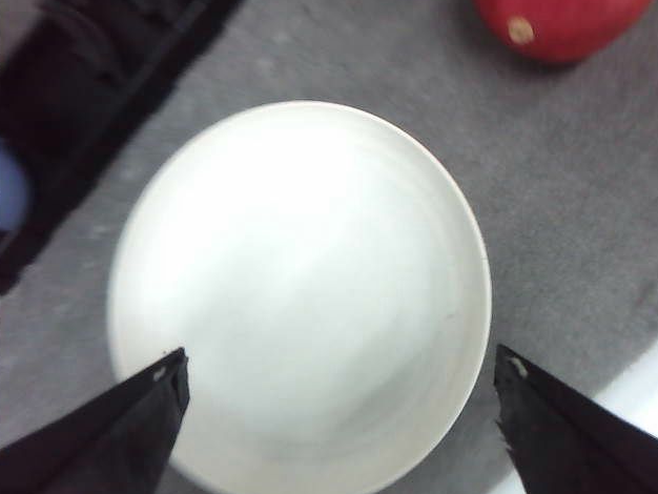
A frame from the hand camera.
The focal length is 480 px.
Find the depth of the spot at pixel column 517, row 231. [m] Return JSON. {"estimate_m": 0.235}
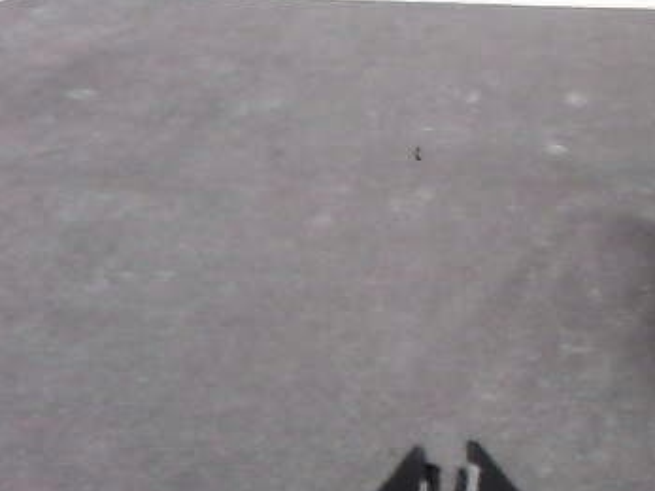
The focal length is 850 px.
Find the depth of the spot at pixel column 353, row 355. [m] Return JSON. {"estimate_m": 0.323}
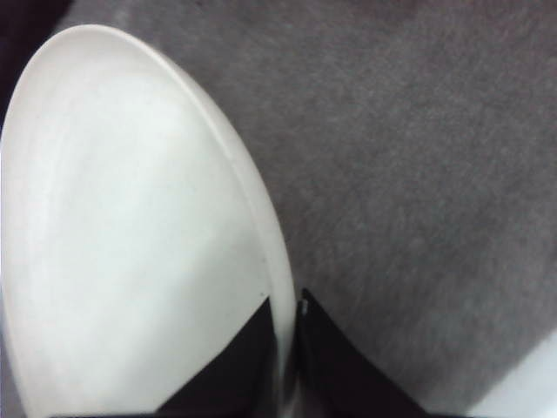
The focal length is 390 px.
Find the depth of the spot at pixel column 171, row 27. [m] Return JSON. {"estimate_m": 0.209}
